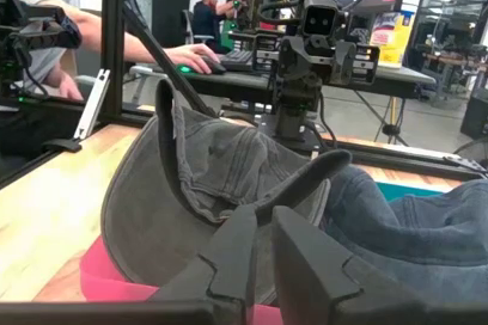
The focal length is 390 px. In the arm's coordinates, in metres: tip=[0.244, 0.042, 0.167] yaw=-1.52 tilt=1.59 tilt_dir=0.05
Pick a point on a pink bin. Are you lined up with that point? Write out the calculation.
Pink bin: pixel (105, 287)
Going straight down, the gripper lands: below the image
Gap right in the image ≈ -0.080 m
Gap up in the image ≈ 0.125 m
Image right, in the arm's axes = (cos(yaw), sin(yaw)) = (cos(-1.52), sin(-1.52)) = (0.051, -0.999)
Image up, in the arm's axes = (-sin(yaw), cos(yaw)) = (0.999, 0.051)
Move = gap right · image right + gap up · image up = -0.080 · (0.051, -0.999) + 0.125 · (0.999, 0.051) = (0.121, 0.086) m
Target = tip + move = (0.244, 0.042) + (0.121, 0.086) = (0.365, 0.128) m
Length of the move = √(0.121² + 0.086²) = 0.148 m
Lined up (within 0.02 m)? 0.148 ≥ 0.02, so no
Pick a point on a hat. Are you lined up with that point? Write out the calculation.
Hat: pixel (203, 166)
Going straight down, the gripper lands: below the image
Gap right in the image ≈ -0.025 m
Gap up in the image ≈ 0.252 m
Image right, in the arm's axes = (cos(yaw), sin(yaw)) = (cos(-1.52), sin(-1.52)) = (0.051, -0.999)
Image up, in the arm's axes = (-sin(yaw), cos(yaw)) = (0.999, 0.051)
Move = gap right · image right + gap up · image up = -0.025 · (0.051, -0.999) + 0.252 · (0.999, 0.051) = (0.250, 0.038) m
Target = tip + move = (0.244, 0.042) + (0.250, 0.038) = (0.494, 0.080) m
Length of the move = √(0.250² + 0.038²) = 0.253 m
Lined up (within 0.02 m)? 0.253 ≥ 0.02, so no
